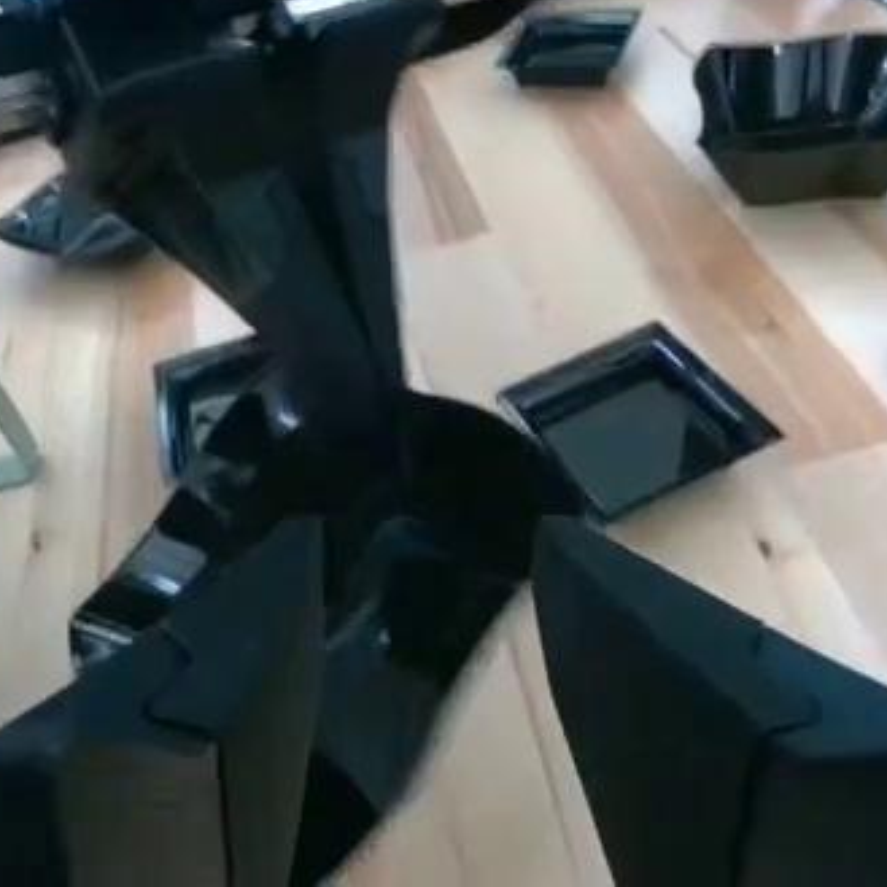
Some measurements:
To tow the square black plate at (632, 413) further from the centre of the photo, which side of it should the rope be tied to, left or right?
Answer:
right
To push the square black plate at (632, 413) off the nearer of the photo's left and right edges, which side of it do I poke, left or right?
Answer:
left
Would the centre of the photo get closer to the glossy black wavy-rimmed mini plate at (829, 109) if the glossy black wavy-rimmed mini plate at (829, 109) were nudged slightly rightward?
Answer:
no
